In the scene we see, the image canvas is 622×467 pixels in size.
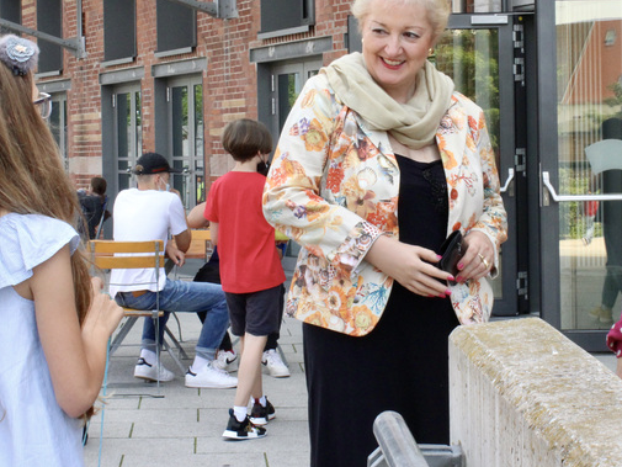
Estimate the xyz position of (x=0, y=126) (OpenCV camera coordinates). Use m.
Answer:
(-0.59, -0.21, 2.07)

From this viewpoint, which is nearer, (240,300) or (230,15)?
(240,300)

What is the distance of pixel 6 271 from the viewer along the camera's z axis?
6.61 feet

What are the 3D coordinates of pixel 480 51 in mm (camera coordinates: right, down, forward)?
(1315, -1412, 8166)

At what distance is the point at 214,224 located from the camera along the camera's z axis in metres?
6.33

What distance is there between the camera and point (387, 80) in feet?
9.15

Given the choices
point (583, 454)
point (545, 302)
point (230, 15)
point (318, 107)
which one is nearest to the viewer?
point (583, 454)

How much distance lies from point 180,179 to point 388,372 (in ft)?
39.5

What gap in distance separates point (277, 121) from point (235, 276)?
20.9 ft

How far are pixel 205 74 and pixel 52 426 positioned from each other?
36.4ft

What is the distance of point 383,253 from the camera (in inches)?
103

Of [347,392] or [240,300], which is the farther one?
[240,300]

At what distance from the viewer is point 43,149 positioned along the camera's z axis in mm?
2162

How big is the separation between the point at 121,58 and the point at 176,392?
9.37 m

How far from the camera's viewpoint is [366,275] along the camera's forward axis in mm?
2699

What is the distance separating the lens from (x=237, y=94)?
12305 millimetres

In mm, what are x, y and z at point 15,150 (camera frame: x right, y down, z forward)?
(-569, -160, 2090)

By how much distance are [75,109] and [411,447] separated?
1616 centimetres

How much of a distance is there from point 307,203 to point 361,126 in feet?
0.83

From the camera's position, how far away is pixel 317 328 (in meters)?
2.80

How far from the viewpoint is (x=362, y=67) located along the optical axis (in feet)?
9.22

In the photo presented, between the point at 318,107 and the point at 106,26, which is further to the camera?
the point at 106,26

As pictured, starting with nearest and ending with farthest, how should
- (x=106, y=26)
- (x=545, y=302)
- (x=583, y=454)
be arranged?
1. (x=583, y=454)
2. (x=545, y=302)
3. (x=106, y=26)
